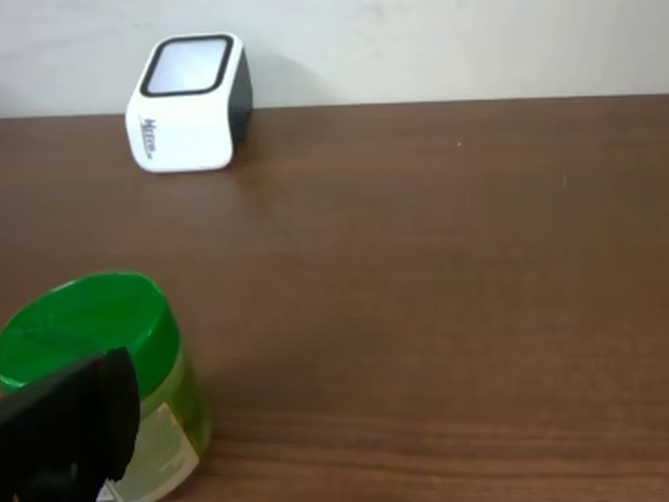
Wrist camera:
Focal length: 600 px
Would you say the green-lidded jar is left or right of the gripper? left
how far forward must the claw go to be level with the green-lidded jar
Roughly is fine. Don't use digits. twelve centimetres
